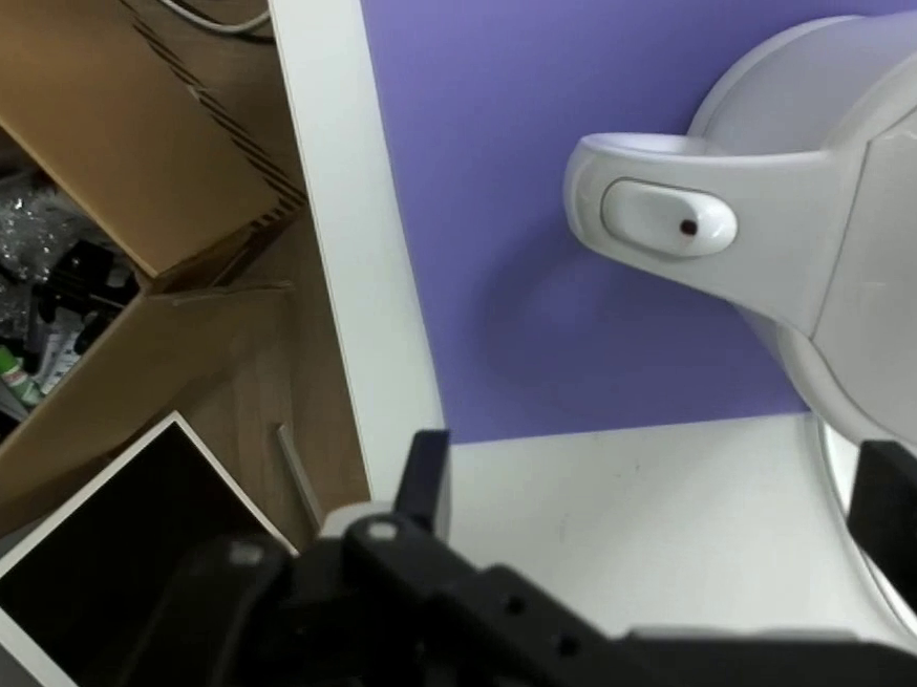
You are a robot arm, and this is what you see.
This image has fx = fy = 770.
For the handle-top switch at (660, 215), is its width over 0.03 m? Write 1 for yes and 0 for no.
0

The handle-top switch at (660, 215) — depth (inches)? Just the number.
8.0

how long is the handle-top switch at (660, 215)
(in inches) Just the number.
1.5

